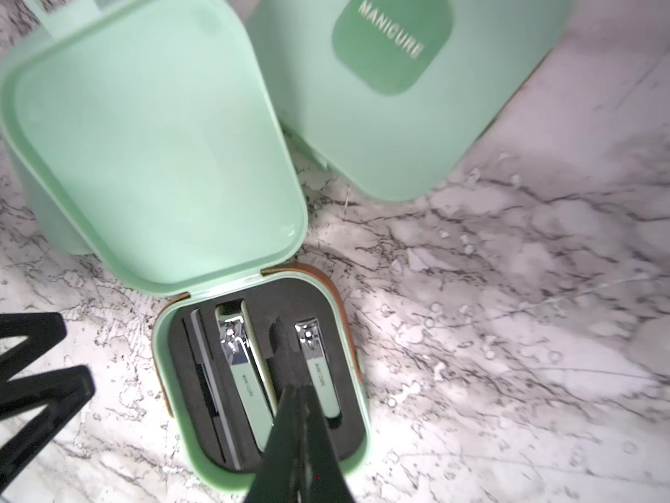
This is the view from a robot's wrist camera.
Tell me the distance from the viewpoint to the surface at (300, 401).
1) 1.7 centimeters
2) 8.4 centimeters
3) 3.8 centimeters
2
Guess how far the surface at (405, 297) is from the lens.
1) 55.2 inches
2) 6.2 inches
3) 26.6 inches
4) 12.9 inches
2
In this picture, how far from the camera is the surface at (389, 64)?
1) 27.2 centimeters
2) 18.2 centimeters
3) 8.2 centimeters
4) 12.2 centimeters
4
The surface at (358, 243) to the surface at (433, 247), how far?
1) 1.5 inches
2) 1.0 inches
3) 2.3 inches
1
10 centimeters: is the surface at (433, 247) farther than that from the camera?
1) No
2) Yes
2
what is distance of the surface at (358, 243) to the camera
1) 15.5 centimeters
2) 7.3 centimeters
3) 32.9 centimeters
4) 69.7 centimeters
1
